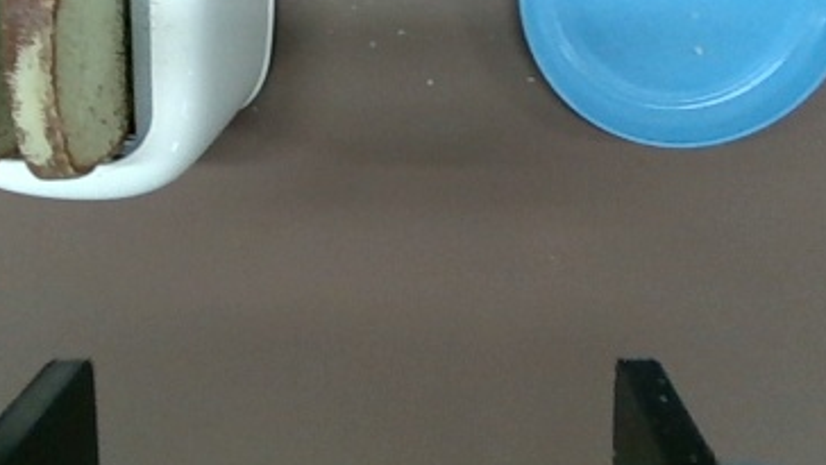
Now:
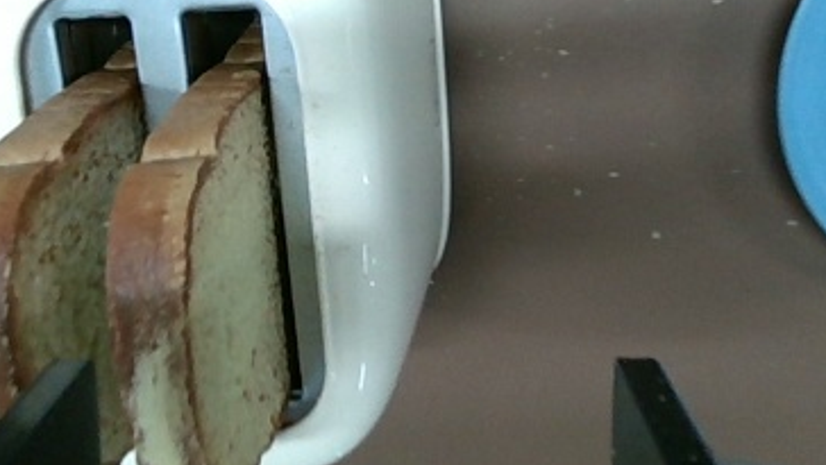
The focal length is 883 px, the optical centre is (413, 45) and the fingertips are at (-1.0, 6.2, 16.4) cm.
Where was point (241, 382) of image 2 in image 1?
[89, 100]
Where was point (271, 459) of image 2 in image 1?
[109, 180]
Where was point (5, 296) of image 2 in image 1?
out of view
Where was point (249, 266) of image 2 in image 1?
[102, 28]
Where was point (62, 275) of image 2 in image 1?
out of view
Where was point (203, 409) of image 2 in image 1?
[61, 94]
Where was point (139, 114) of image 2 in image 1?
out of view
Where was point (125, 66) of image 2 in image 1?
out of view
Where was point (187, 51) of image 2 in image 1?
out of view
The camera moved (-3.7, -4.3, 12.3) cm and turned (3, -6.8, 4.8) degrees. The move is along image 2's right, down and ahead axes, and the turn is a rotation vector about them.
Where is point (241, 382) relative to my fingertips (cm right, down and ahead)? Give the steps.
In image 1: (89, 100)
Lens distortion: small
With the camera's turn undone = (89, 100) rotated by (-3, 6.8, -4.8) degrees = (209, 166)
Disparity in y = 166 - 382 = -216 px
Pixels from centre = 166 - 45 = 121 px
Depth = (focal length * move down - pixels from centre * move ahead) / disparity = (883 * (-4.3) - 121 * 12.3) / (-216) = (-3796.9 - 1488.3) / (-216) = -5285.2 / (-216) = 24.5 cm
Right of the camera = (x - centre x) * depth / focal length = (241 - 413) * 24.5 / 883 = -4.8 cm
Down from the camera = (y - centre y) * depth / focal length = (382 - 45) * 24.5 / 883 = 9.4 cm
From the fingertips = (right, down, depth) - fingertips = (-4.8, 9.4, 24.5) - (-1.0, 6.2, 16.4) = (-3.8, 3.2, 8.1) cm
Is that point where the fingertips would close? no
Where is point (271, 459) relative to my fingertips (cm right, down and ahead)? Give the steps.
In image 1: (109, 180)
Lens distortion: small
With the camera's turn undone = (109, 180) rotated by (-3, 6.8, -4.8) degrees = (233, 243)
Disparity in y = 243 - 459 = -216 px
Pixels from centre = 243 - 45 = 198 px
Depth = (focal length * move down - pixels from centre * move ahead) / disparity = (883 * (-4.3) - 198 * 12.3) / (-216) = (-3796.9 - 2435.4) / (-216) = -6232.3 / (-216) = 28.9 cm
Right of the camera ~ -4.7 cm
Down from the camera ~ 13.7 cm
From the fingertips = (right, down, depth) - fingertips = (-4.7, 13.7, 28.9) - (-1.0, 6.2, 16.4) = (-3.7, 7.5, 12.5) cm
Is that point where the fingertips would close? no
